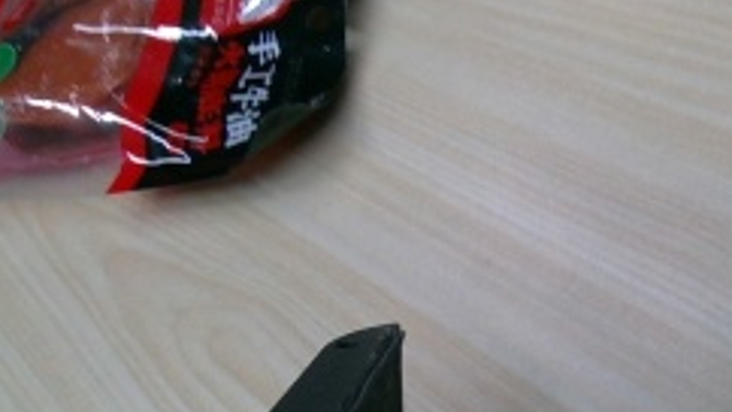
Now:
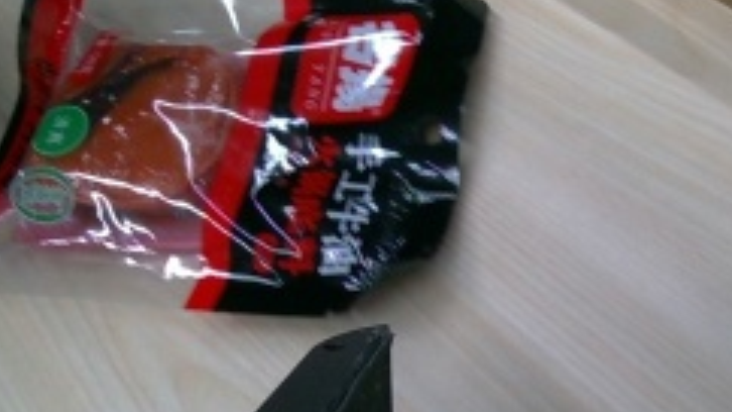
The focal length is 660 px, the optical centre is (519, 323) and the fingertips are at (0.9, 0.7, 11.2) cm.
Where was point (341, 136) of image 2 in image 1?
[244, 40]
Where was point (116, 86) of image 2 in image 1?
[41, 24]
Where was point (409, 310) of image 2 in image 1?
[307, 168]
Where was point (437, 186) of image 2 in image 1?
[326, 62]
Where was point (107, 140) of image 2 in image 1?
[34, 67]
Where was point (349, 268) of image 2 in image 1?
[249, 135]
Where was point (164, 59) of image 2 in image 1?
out of view
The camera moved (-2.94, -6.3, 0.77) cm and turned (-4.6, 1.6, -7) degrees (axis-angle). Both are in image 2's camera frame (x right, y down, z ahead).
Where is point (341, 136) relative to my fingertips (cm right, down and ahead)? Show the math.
Same point in image 1: (244, 40)
Lens distortion: small
With the camera's turn undone = (244, 40) rotated by (4.6, -1.6, 7) degrees = (252, -64)
Disparity in y = -64 - 136 = -200 px
Pixels from centre = -64 - 323 = -387 px
Depth = (focal length × move down - pixels from centre × move ahead) / disparity = (660 × (-6.3) - (-387) × 0.77) / (-200) = (-4158 - (-297.99)) / (-200) = -3860.01 / (-200) = 19.3 cm
Right of the camera = (x - centre x) × depth / focal length = (341 - 519) × 19.3 / 660 = -5.2 cm
Down from the camera = (y - centre y) × depth / focal length = (136 - 323) × 19.3 / 660 = -5.5 cm
From the fingertips = (right, down, depth) - fingertips = (-5.2, -5.5, 19.3) - (0.9, 0.7, 11.2) = (-6.1, -6.2, 8.1) cm
Between the fingers? no
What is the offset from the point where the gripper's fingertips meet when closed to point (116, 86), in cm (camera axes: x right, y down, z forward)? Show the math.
Same point in image 1: (41, 24)
Lens distortion: small
With the camera's turn undone = (41, 24) rotated by (4.6, -1.6, 7) degrees = (36, -112)
Disparity in y = -112 - 86 = -198 px
Pixels from centre = -112 - 323 = -435 px
Depth = (focal length × move down - pixels from centre × move ahead) / disparity = (660 × (-6.3) - (-435) × 0.77) / (-198) = (-4158 - (-334.95)) / (-198) = -3823.05 / (-198) = 19.3 cm
Right of the camera = (x - centre x) × depth / focal length = (116 - 519) × 19.3 / 660 = -11.8 cm
Down from the camera = (y - centre y) × depth / focal length = (86 - 323) × 19.3 / 660 = -6.9 cm
From the fingertips = (right, down, depth) - fingertips = (-11.8, -6.9, 19.3) - (0.9, 0.7, 11.2) = (-12.7, -7.6, 8.1) cm
Between the fingers? no
